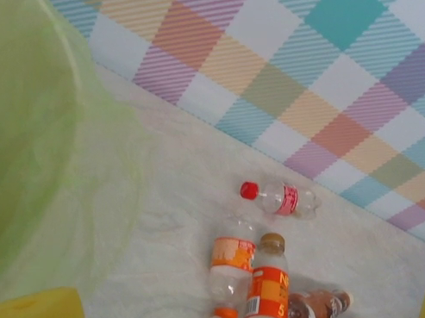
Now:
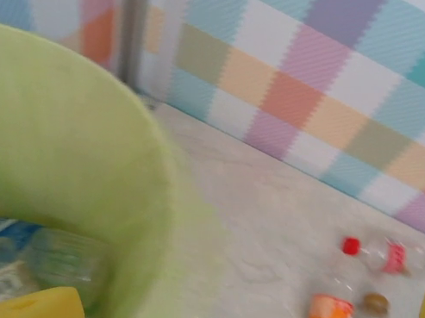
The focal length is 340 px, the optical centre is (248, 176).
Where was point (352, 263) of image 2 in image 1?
[250, 207]
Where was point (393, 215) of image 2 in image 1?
[283, 162]
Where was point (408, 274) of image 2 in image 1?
[298, 215]
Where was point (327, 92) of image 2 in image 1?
[225, 29]
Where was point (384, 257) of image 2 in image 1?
[280, 199]
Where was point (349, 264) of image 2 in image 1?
[248, 207]
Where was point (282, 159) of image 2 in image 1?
[176, 103]
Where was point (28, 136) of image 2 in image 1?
out of view
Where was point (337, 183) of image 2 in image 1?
[233, 130]
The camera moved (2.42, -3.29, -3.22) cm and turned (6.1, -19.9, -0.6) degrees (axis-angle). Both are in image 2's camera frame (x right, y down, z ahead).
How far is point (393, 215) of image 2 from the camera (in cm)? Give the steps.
Same point in image 1: (283, 162)
Lens distortion: small
Without the rotation = (283, 162) rotated by (-6.1, 19.9, 0.6) degrees = (412, 200)
Disparity in x = 412 - 393 = 19 px
Pixels from centre = 412 - 248 = 164 px
Depth = (focal length × move right - pixels from centre × move ahead) / disparity = (340 × 2.42 - 164 × (-3.22)) / 19 = (822.8 - (-528.08)) / 19 = 1350.88 / 19 = 71.1 cm
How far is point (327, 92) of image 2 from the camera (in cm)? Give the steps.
Same point in image 1: (225, 29)
Lens distortion: small
Without the rotation = (225, 29) rotated by (-6.1, 19.9, 0.6) degrees = (346, 66)
Disparity in y = 66 - 92 = -26 px
Pixels from centre = 66 - 176 = -110 px
Depth = (focal length × move down - pixels from centre × move ahead) / disparity = (340 × (-3.29) - (-110) × (-3.22)) / (-26) = (-1118.6 - 354.2) / (-26) = -1472.8 / (-26) = 56.6 cm
